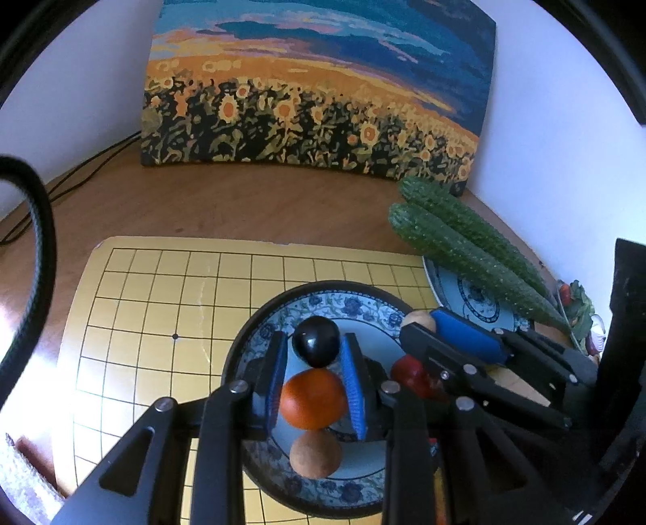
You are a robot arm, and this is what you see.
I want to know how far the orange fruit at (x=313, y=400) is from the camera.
Approx. 0.102 metres.
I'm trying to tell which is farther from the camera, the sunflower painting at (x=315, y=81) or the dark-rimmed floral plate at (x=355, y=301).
The sunflower painting.
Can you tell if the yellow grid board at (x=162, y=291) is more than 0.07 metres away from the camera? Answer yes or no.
Yes.
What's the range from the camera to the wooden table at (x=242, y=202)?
Approx. 0.220 metres.
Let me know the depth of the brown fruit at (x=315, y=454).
Approx. 0.091 metres.
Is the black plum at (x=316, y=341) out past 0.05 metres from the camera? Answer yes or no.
Yes.
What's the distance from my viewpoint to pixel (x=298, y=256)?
Approx. 0.193 metres.
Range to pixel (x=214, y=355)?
Approx. 0.132 metres.
